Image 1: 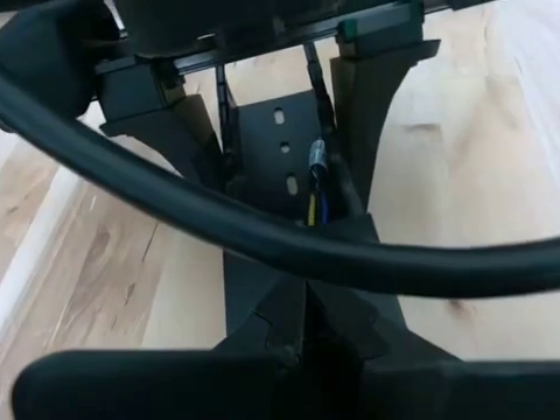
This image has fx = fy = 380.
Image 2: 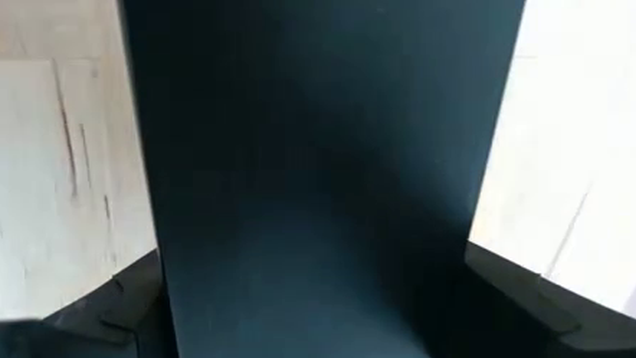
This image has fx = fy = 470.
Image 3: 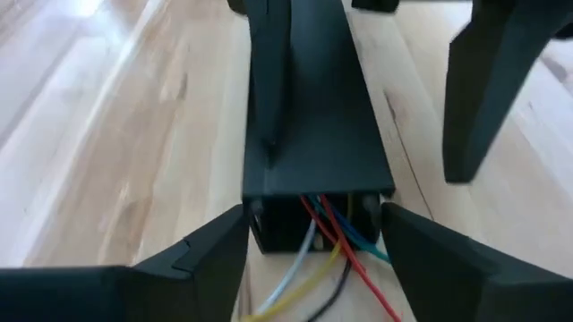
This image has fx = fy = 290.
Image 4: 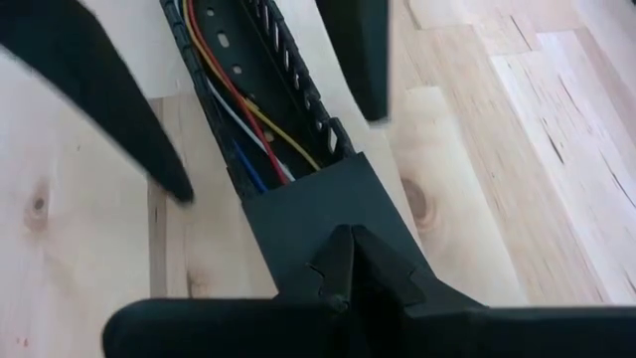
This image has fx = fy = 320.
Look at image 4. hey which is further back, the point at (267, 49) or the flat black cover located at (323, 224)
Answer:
The point at (267, 49) is further away.
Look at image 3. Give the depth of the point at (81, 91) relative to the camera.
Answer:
It's 18.6 cm away.
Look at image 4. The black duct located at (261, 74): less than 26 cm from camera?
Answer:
yes
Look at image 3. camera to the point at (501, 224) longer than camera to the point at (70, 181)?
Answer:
no
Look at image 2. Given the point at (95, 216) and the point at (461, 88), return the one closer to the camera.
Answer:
The nearer one is the point at (461, 88).
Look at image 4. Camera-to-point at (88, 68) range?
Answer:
Roughly 7.6 cm from the viewpoint.
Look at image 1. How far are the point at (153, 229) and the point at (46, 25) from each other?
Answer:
Close to 10.8 cm.
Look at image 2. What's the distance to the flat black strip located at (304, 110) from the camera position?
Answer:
Somewhere near 6.1 cm.
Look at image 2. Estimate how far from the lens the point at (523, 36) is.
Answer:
Close to 14.4 cm.
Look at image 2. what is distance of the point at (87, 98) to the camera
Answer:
Looks like 10.6 cm.
